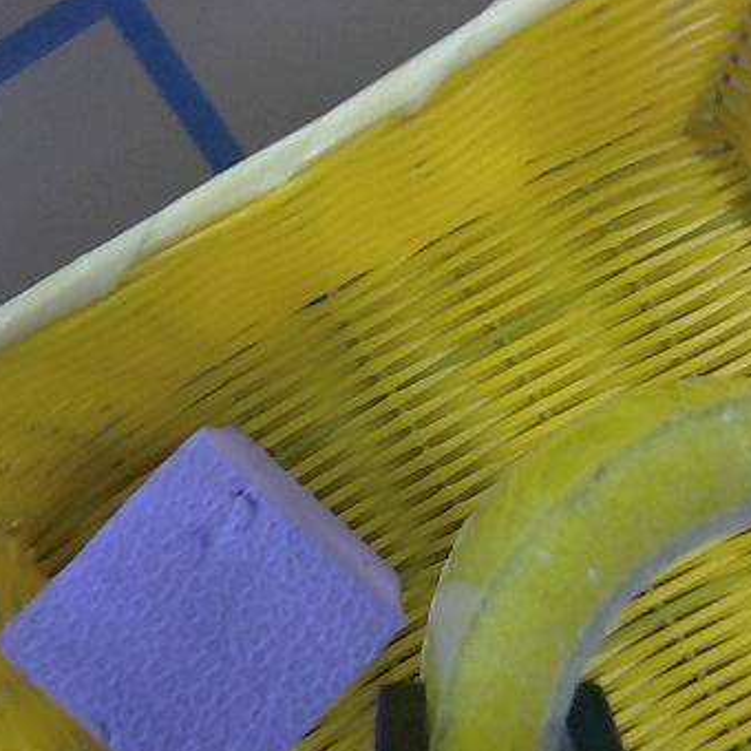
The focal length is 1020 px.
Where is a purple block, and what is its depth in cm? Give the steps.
Position in the image: (204, 630)
Edges: (106, 526), (314, 721)
Size in pixels = √((314 − 106)² + (721 − 526)²) = 285 px
Actual size ≈ 5.8 cm
Distance from the camera = focal length × actual size ÷ size in pixels = 1020 × 5.8 ÷ 285 = 20.8 cm
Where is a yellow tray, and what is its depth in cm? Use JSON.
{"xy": [730, 146], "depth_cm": 27.0}
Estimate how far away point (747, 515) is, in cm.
13.9
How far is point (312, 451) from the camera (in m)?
0.269
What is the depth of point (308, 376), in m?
0.268
